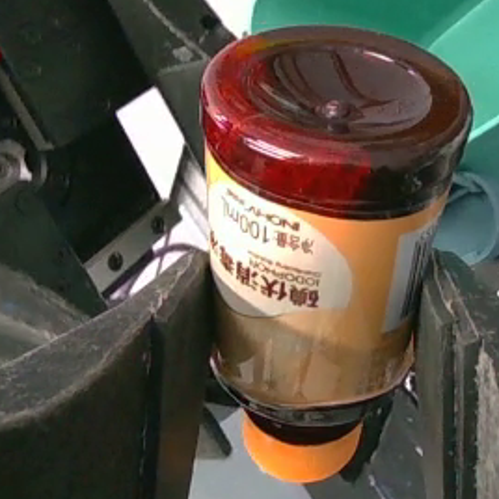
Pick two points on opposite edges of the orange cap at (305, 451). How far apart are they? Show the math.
Real size ~ 2.4 cm
Opposite edges: (246, 446), (352, 455)
Size in pixels = sqrt((352 - 246)**2 + (455 - 446)**2) = 106 px
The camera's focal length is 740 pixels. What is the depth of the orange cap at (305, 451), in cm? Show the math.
Distance from the camera = focal length * real size / size in pixels = 740 * 2.4 / 106 = 16.8 cm
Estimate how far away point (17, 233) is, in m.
0.191
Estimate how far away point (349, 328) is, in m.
0.124
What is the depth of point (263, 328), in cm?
12.6
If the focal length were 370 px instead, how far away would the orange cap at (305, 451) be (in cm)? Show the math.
Distance from the camera = focal length * real size / size in pixels = 370 * 2.4 / 106 = 8.4 cm
